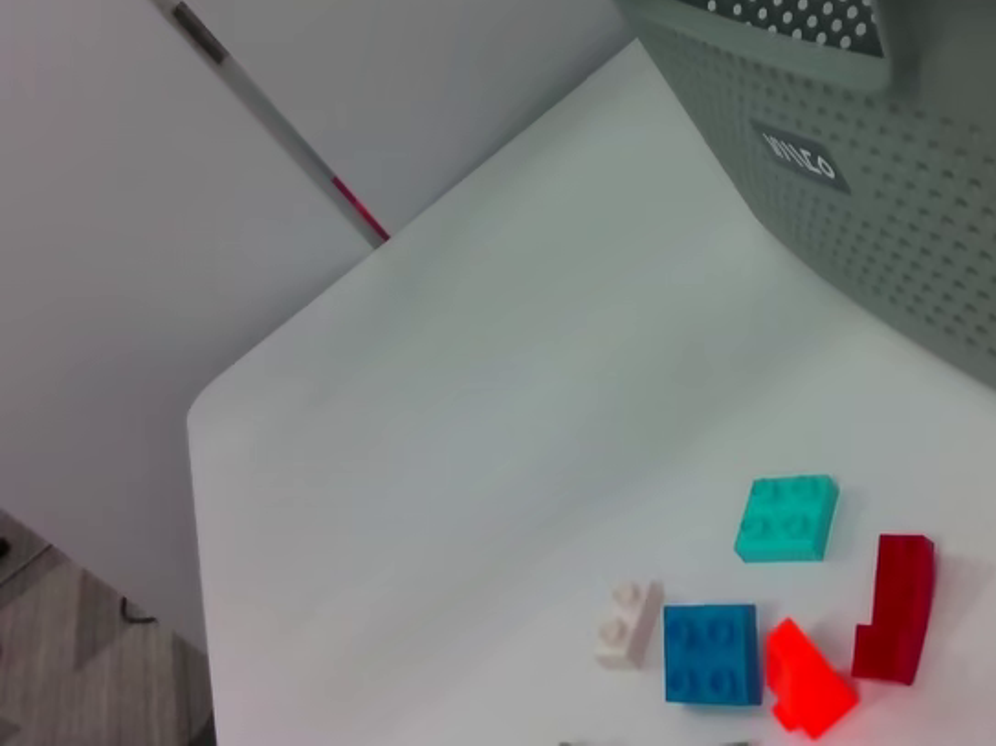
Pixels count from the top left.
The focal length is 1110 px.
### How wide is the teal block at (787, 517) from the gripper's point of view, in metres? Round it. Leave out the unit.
0.03

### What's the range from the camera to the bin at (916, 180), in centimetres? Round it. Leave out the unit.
31

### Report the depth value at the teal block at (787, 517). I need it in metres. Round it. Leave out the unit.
0.39

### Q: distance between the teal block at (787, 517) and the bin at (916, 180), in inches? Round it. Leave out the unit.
5

